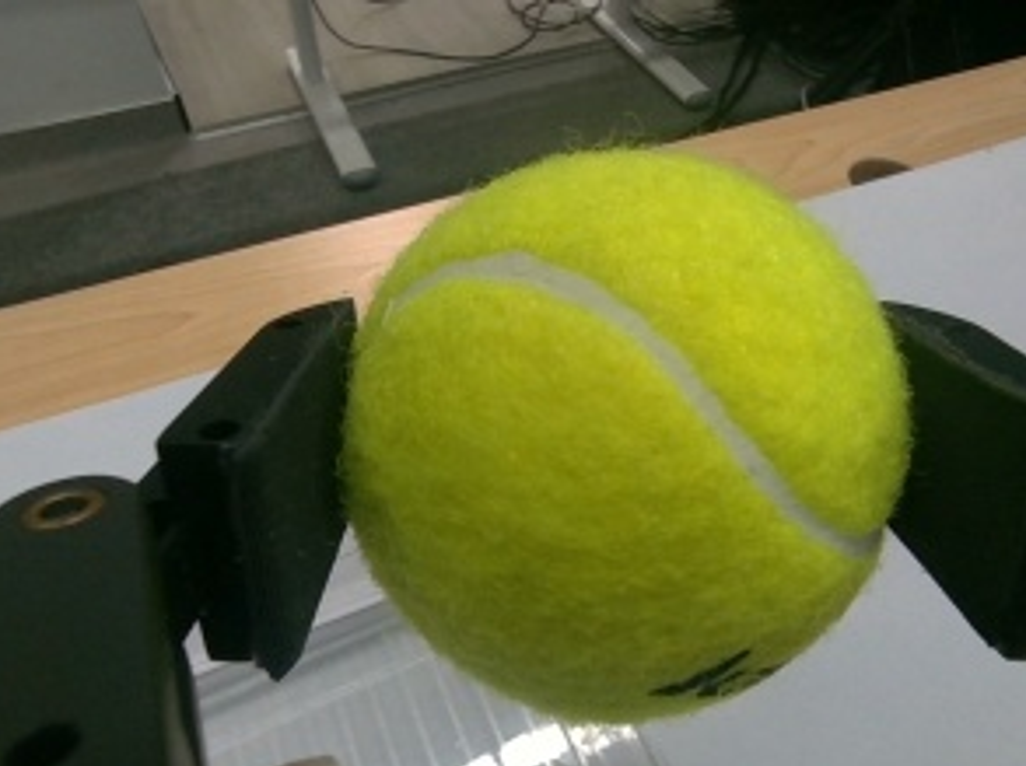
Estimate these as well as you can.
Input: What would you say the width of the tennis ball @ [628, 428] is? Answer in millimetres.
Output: 68 millimetres
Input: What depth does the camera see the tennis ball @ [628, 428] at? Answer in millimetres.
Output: 75 millimetres
